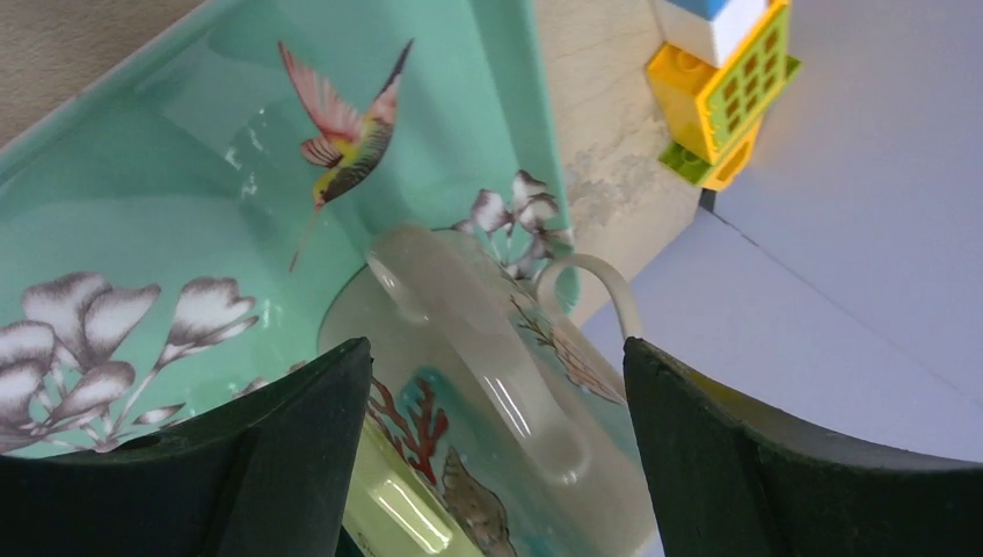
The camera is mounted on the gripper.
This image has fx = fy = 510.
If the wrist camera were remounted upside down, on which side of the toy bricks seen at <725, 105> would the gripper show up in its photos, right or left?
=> right
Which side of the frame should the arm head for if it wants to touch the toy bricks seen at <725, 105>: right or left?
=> right
